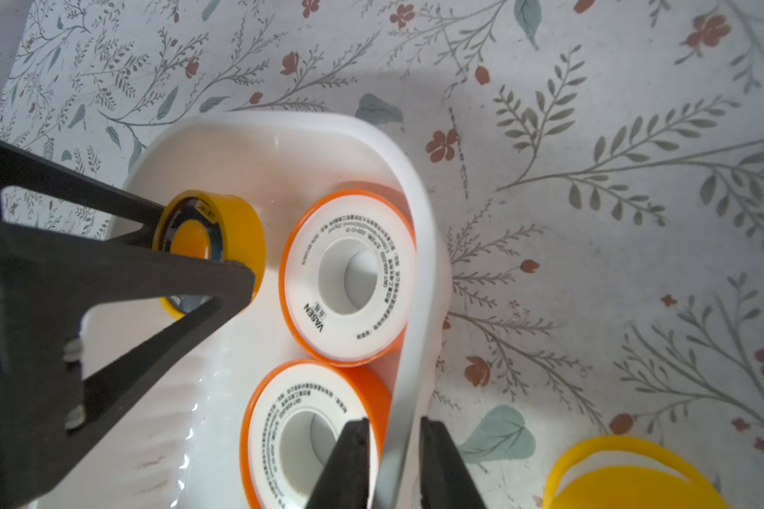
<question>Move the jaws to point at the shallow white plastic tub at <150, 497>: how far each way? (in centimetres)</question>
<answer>left 13.9, down 11.4</answer>
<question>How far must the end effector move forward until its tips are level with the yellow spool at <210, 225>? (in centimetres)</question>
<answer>6.2</answer>
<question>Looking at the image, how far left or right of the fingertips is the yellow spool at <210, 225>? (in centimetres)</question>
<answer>left 7.5</answer>
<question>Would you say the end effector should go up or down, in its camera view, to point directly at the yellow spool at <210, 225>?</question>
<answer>up</answer>
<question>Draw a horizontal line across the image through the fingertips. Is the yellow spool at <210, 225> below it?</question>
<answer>no</answer>
